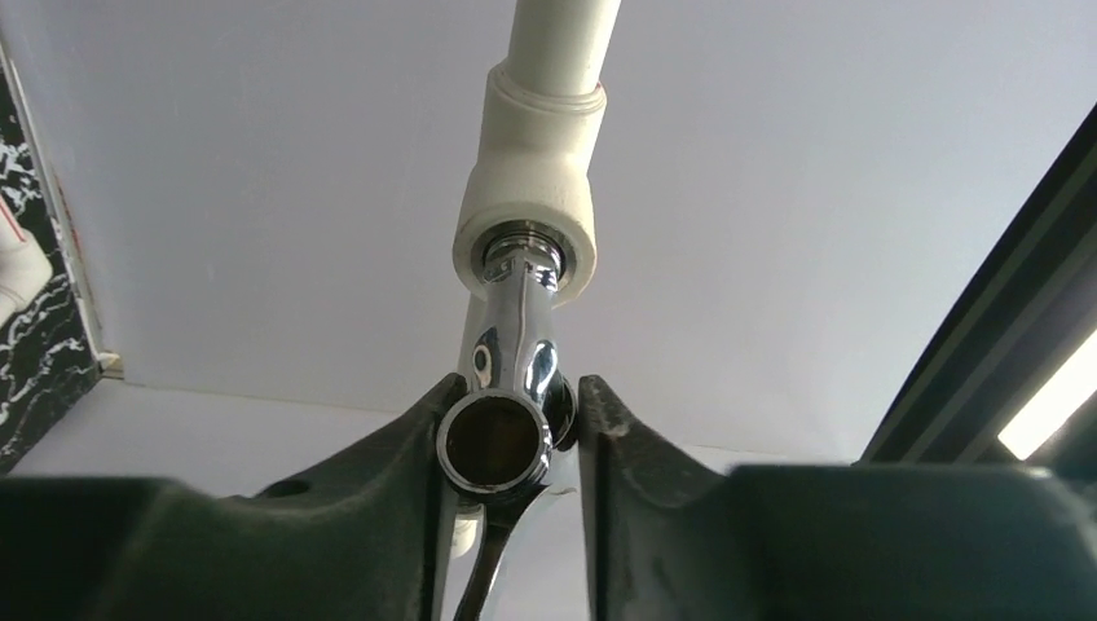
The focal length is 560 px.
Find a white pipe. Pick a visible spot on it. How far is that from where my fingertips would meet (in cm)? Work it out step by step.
Where the fingertips would meet: pixel (519, 382), depth ≈ 14.9 cm
White pipe: pixel (562, 29), depth ≈ 13.3 cm
Ahead = object depth - fingertip depth = 13.3 - 14.9 = -1.6 cm
Right of the fingertips ≈ 1.1 cm
Down from the fingertips ≈ -8.6 cm
Distance = √(ahead² + right² + down²) = √((-1.6)² + 1.1² + (-8.6)²) = 8.8 cm
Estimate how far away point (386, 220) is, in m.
0.57
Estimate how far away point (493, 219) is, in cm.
14.2
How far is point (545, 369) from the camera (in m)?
0.12
